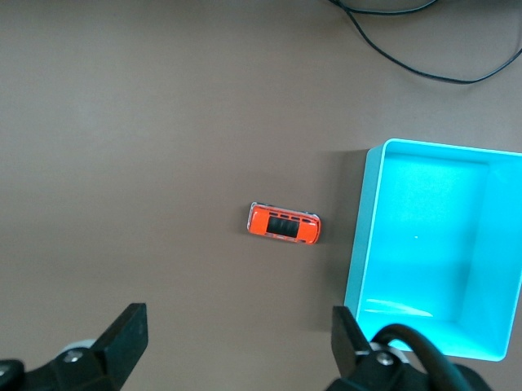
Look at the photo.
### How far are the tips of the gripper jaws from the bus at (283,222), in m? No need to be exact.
0.35 metres.

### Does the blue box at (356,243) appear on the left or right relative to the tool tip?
Right.

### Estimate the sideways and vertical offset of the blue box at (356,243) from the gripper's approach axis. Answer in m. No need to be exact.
Right 0.18 metres, down 0.07 metres.

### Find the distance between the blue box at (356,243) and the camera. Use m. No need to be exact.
0.54 metres.

